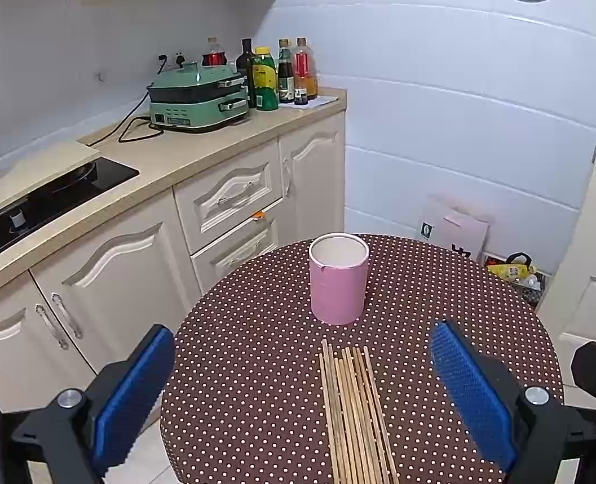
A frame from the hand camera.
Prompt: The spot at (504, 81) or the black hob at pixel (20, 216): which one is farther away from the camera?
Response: the spot at (504, 81)

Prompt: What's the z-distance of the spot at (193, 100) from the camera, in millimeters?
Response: approx. 940 mm

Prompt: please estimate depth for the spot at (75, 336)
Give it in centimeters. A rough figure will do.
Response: approx. 68 cm

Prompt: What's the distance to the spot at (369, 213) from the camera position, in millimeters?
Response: approx. 1485 mm

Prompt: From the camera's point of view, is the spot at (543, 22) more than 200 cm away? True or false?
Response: false

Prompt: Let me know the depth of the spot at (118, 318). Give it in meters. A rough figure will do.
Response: approx. 0.78 m

